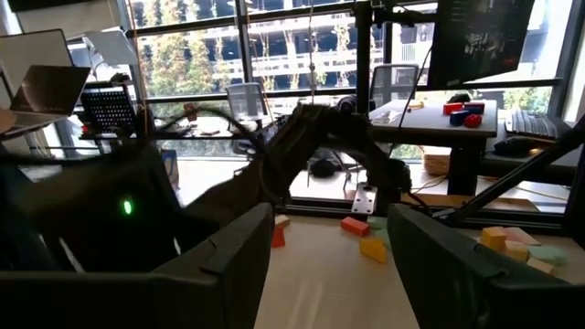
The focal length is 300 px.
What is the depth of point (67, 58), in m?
3.416
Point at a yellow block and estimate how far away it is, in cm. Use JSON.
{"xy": [372, 248], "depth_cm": 57.9}
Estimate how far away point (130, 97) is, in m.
2.188
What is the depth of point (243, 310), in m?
0.074
